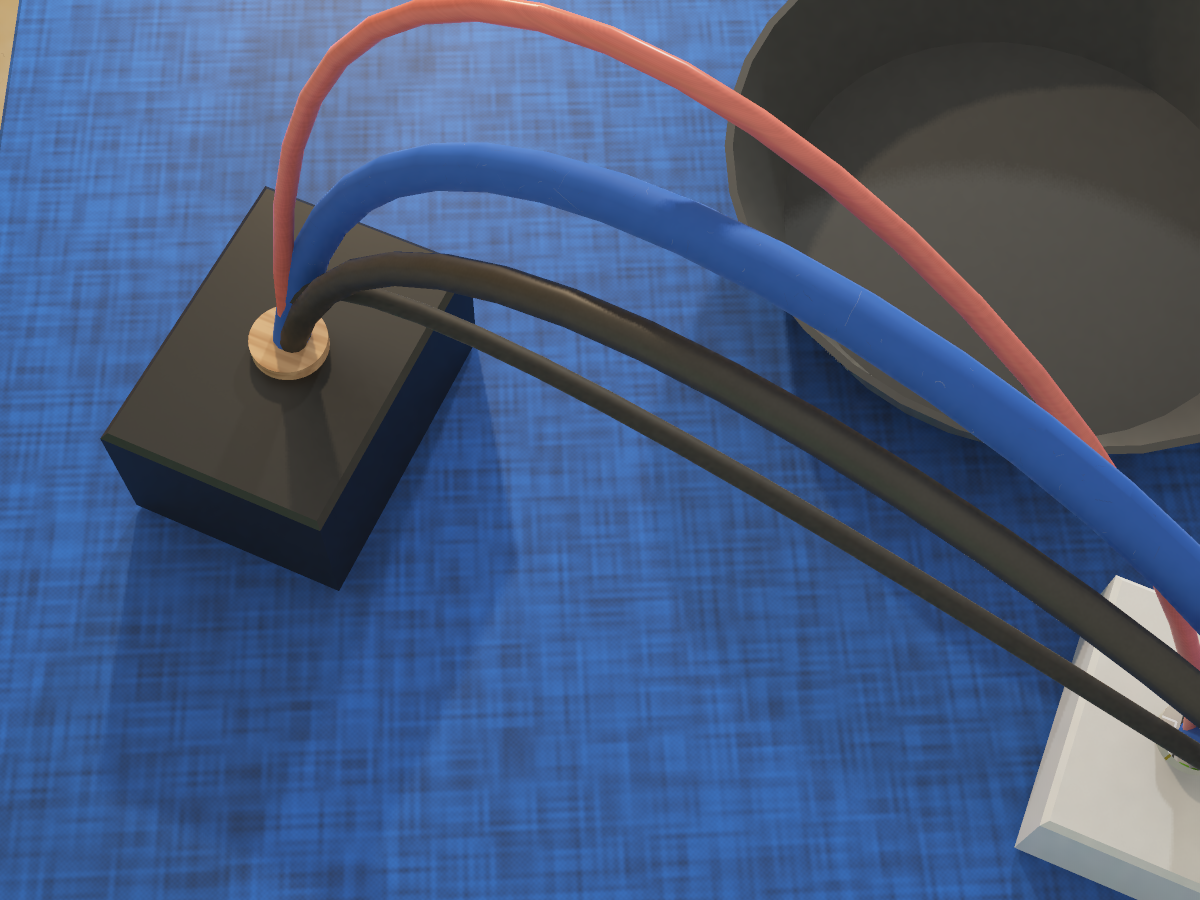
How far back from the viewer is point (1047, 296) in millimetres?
606

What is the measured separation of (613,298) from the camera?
60.5 centimetres

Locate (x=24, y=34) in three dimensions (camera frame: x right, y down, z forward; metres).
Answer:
(-0.237, -0.171, 0.654)

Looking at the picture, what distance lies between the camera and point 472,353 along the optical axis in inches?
23.30

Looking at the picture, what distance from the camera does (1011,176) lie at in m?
0.631

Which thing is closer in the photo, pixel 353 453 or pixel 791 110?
pixel 353 453

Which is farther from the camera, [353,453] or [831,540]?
[353,453]

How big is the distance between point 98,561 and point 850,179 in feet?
1.050

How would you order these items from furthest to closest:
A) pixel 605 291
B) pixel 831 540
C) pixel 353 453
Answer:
pixel 605 291, pixel 353 453, pixel 831 540

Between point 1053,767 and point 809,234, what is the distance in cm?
22.5

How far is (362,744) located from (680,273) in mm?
216

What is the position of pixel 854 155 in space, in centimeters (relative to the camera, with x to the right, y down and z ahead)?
(10.1, -11.7, 63.3)

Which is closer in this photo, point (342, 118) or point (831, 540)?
point (831, 540)

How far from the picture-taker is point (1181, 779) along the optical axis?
0.492m

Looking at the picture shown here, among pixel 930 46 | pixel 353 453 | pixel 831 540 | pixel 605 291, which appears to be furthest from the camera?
pixel 930 46

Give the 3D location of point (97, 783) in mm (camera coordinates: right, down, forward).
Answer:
(-163, 108, 515)

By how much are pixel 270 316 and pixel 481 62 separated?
0.182 m

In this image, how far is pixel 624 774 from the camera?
1.712 ft

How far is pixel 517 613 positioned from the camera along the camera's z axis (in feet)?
1.792

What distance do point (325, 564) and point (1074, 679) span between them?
241 mm

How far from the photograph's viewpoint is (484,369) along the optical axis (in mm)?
589

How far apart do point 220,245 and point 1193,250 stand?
0.376 m

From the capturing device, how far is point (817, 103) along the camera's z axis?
2.098ft
